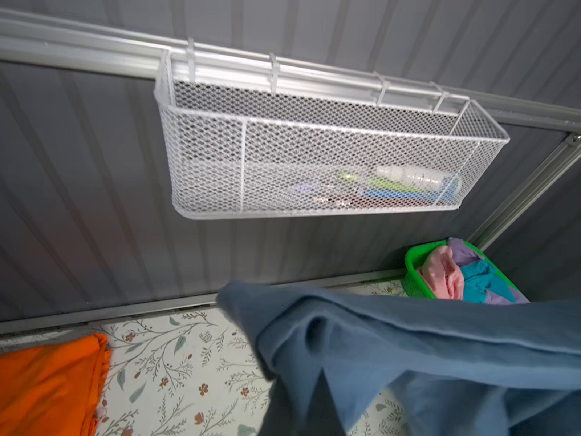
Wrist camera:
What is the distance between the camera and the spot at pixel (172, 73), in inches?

~9.8 inches

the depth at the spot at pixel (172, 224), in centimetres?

~42.6 centimetres

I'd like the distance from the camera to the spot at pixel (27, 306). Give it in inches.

~18.9 inches

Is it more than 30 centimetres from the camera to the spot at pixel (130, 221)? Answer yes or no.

Yes

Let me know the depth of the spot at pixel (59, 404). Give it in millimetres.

~379 millimetres

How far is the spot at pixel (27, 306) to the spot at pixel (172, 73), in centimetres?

~52.9 centimetres

